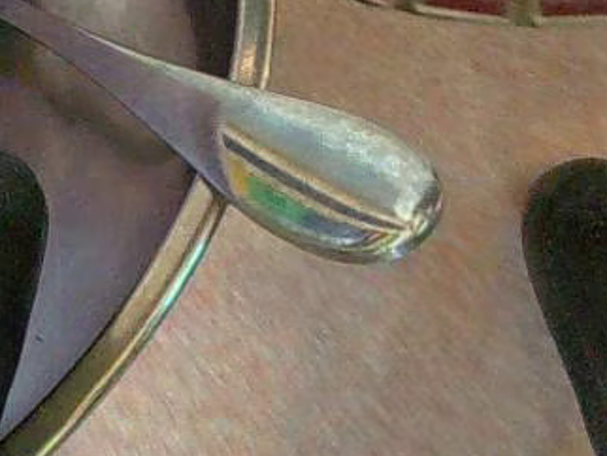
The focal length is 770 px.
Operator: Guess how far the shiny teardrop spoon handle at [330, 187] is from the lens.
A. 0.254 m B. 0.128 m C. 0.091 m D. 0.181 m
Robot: C
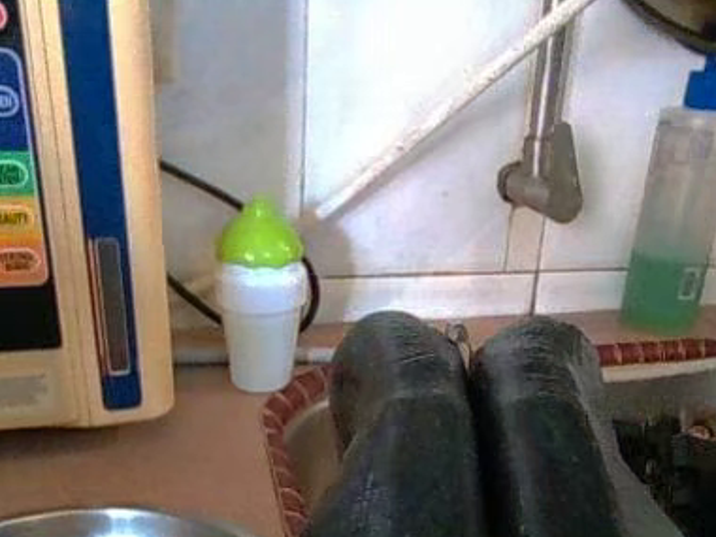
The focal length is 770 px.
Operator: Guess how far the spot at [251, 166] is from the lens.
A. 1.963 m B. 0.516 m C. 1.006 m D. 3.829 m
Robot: B
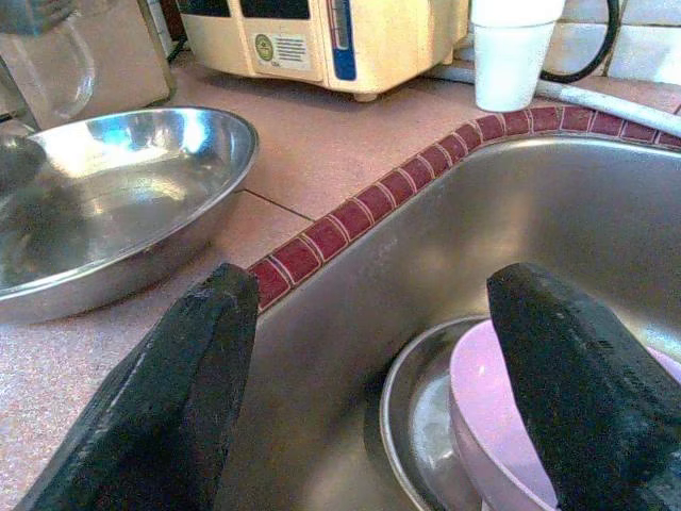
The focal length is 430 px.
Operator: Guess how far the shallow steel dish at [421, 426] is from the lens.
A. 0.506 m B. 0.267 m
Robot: B
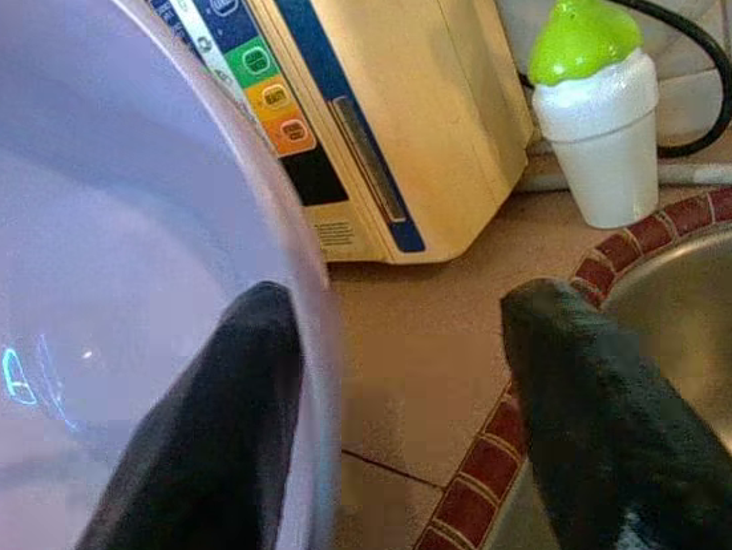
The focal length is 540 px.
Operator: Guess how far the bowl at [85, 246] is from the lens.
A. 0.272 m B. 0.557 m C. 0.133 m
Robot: C
